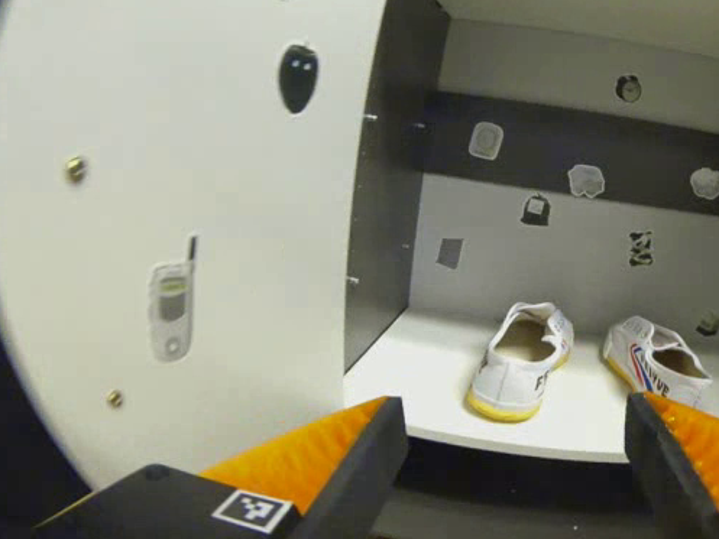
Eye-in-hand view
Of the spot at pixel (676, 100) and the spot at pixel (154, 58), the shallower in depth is the spot at pixel (154, 58).
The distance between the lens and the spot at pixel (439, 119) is 52.7 cm.
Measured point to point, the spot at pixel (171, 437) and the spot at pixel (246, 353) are 7.5 cm apart.
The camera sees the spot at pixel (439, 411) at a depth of 39.2 cm.
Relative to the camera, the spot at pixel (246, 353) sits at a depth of 25.6 cm.
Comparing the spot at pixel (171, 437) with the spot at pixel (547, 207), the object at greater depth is the spot at pixel (547, 207).
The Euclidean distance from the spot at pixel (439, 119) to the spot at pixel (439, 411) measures 37.6 cm.
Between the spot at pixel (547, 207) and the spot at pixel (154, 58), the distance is 47.8 cm.
